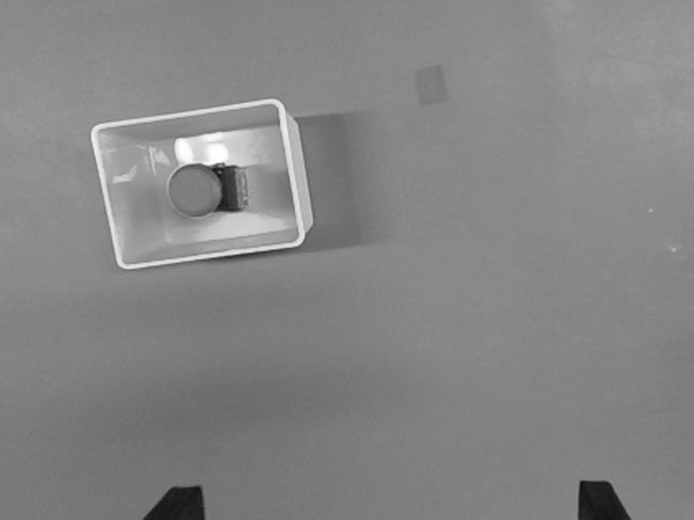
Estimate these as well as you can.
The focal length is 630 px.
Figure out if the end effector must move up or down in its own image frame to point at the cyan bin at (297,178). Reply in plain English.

Up, in its own frame.

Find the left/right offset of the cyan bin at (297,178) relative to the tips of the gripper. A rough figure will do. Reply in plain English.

It comes to 9 cm left.

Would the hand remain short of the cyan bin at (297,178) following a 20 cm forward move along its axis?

Yes

